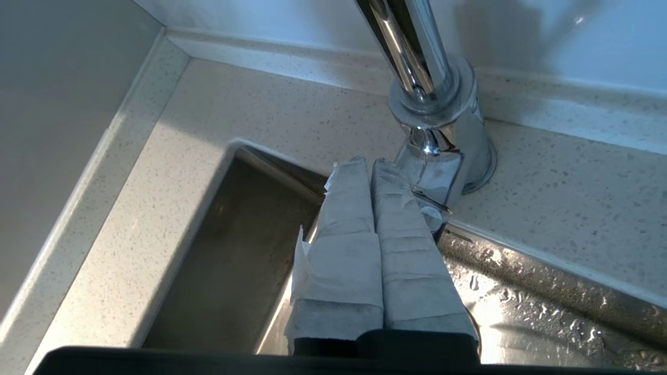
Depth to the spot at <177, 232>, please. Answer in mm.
406 mm
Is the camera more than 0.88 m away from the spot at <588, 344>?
no
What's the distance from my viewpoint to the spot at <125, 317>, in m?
0.394 m
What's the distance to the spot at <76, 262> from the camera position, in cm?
45.9 cm
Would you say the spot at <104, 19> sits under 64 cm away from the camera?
yes
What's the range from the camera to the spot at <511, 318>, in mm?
398 mm
